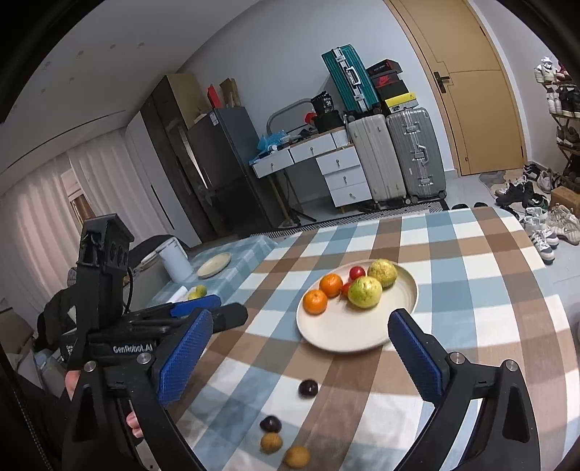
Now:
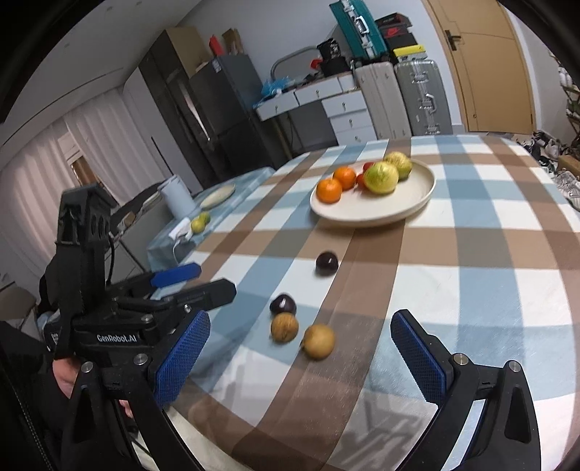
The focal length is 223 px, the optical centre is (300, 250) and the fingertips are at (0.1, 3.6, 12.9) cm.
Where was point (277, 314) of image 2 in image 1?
[265, 433]
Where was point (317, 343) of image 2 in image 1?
[295, 462]
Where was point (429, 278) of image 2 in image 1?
[394, 408]
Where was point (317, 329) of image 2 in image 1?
[295, 452]
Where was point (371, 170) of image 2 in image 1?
[355, 288]
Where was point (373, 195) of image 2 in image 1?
[357, 309]
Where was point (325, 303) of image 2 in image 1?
[305, 424]
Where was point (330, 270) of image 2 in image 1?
[310, 395]
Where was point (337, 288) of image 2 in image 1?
[315, 411]
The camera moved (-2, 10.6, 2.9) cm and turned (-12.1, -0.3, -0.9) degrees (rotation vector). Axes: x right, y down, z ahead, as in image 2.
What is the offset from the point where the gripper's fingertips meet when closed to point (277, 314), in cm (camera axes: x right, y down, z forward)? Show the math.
Match in image 1: (265, 433)
Lens distortion: too large to triangulate
Estimated depth ≈ 21.2 cm
Right of the camera = (x - centre x) · depth / focal length = (277 - 300) · 21.2 / 223 = -2.2 cm
Down from the camera = (y - centre y) · depth / focal length = (314 - 250) · 21.2 / 223 = 6.1 cm
From the fingertips = (right, down, depth) - fingertips = (-2.2, 6.1, 21.2) - (0.1, 3.6, 12.9) = (-2.3, 2.5, 8.3) cm
Between the fingers? no
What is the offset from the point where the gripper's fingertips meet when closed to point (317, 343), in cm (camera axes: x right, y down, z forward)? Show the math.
Match in image 1: (295, 462)
Lens distortion: too large to triangulate
Estimated depth ≈ 16.1 cm
Right of the camera ≈ 1.4 cm
Down from the camera ≈ 7.2 cm
From the fingertips = (right, down, depth) - fingertips = (1.4, 7.2, 16.1) - (0.1, 3.6, 12.9) = (1.3, 3.6, 3.2) cm
Between the fingers? no
